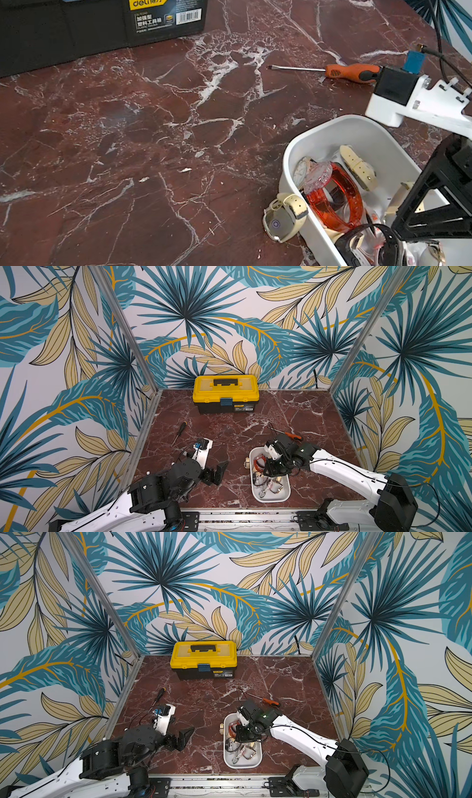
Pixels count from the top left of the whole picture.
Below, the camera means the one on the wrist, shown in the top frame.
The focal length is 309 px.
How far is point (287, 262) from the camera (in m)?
0.35
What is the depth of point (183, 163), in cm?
38.8
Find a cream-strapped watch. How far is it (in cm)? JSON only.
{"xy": [283, 214], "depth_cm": 32.1}
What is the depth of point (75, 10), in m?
0.38
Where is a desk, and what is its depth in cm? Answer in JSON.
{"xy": [100, 149], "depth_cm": 37.3}
